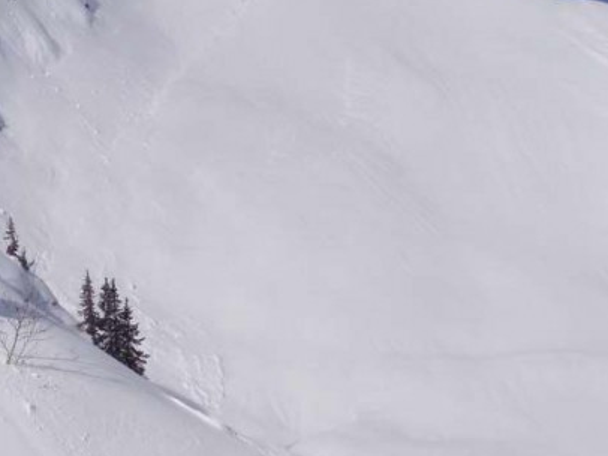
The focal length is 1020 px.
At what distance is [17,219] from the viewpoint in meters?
49.9

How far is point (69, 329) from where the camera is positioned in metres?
16.5

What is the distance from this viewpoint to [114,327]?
111 feet

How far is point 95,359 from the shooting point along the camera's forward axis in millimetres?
14982

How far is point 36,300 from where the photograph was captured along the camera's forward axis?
17598 millimetres

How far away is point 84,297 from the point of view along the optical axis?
38198mm

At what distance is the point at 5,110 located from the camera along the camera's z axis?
2315 inches

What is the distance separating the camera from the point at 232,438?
15066 mm
